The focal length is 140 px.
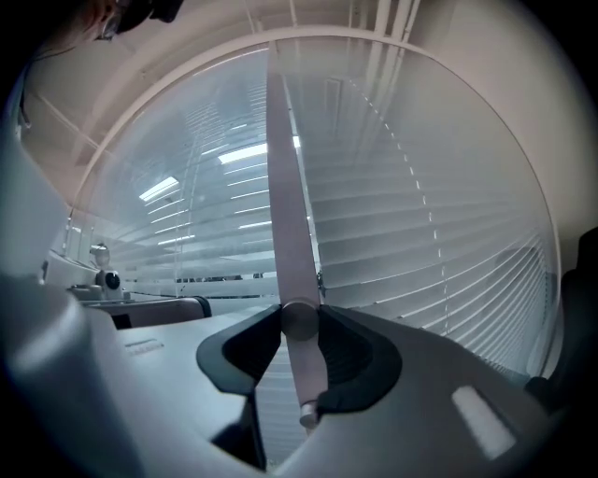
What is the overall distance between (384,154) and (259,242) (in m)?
0.212

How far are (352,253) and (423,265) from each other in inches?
3.57

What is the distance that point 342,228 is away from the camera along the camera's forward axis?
150 mm

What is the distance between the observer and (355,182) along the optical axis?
162 millimetres

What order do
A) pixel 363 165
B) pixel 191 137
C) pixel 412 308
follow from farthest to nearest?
pixel 191 137
pixel 363 165
pixel 412 308

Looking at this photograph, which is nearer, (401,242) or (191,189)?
(401,242)

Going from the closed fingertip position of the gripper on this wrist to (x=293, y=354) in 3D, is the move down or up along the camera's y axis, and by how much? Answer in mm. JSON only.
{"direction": "down", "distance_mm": 45}

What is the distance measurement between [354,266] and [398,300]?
0.063 m

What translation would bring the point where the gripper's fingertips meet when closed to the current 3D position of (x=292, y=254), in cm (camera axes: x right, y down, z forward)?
(0.1, -3.9, 0.2)

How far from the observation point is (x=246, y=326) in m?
0.065

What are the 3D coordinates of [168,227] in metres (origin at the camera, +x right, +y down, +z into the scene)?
(-0.218, -0.014, 0.184)

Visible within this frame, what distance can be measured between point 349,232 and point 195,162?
0.284 m

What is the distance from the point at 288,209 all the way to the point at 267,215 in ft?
0.213

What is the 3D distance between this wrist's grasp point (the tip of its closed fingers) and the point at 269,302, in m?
0.050

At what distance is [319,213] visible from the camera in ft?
0.513

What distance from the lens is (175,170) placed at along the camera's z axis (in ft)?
0.696

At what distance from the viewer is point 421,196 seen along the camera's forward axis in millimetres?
152

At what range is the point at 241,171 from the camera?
189mm

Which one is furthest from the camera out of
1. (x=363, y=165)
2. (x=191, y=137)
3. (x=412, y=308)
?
(x=191, y=137)

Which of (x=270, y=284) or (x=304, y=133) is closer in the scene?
(x=270, y=284)

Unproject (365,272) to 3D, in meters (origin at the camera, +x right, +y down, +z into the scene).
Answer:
(0.069, 0.038, 0.138)

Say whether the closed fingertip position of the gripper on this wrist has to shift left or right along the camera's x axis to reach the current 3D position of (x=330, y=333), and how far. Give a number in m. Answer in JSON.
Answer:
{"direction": "right", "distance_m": 0.027}

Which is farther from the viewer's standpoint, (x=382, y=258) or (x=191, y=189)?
(x=191, y=189)

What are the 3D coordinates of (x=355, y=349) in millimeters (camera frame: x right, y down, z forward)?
(29, 60, 60)

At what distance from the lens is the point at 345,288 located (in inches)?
5.36

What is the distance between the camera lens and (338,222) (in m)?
0.152

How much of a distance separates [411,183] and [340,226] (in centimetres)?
12.5
